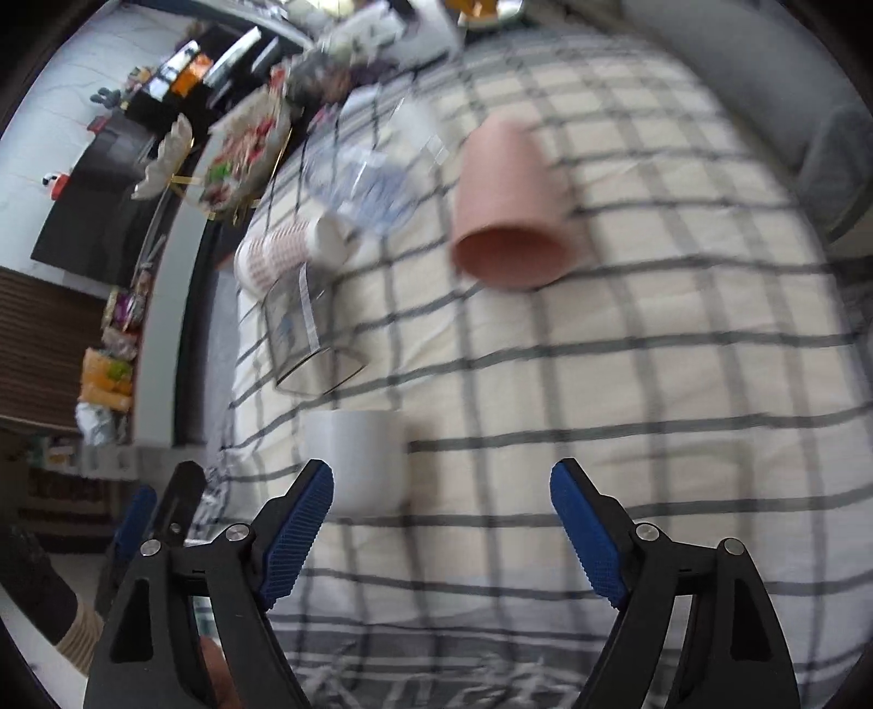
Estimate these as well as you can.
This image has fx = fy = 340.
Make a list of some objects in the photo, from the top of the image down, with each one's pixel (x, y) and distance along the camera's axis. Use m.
- white cup: [415, 119]; 0.229 m
- clear plastic cup: [371, 191]; 0.215 m
- pink cup: [510, 230]; 0.190 m
- white patterned paper cup: [320, 241]; 0.247 m
- pink cup: [259, 261]; 0.256 m
- white patterned paper cup: [251, 271]; 0.260 m
- clear glass cup: [309, 340]; 0.215 m
- white cup: [365, 451]; 0.179 m

